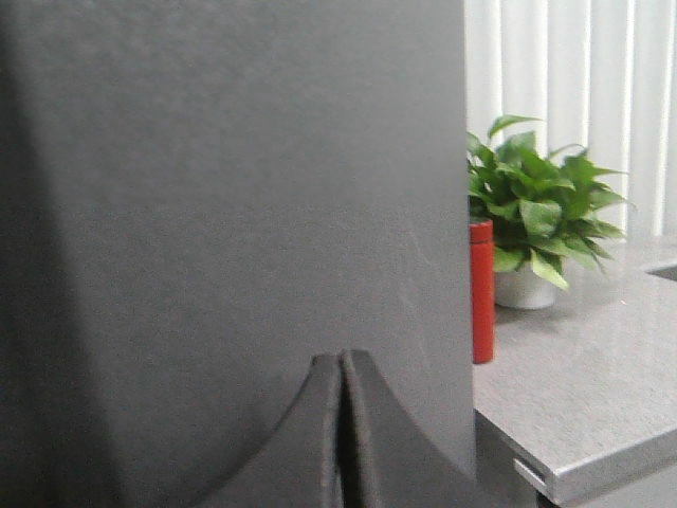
Q: what depth is the potted plant at pixel (540, 206) at
In m, please. Answer in JSON.
A: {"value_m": 0.927}
Q: camera to the spot at (322, 410) longer than camera to the red bottle at pixel (481, 291)? Answer in JSON.
A: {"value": false}
Q: Estimate the depth separation of the spot at (528, 85) relative to the grey countertop at pixel (592, 393). In m, please. Answer in JSON.
A: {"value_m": 0.556}
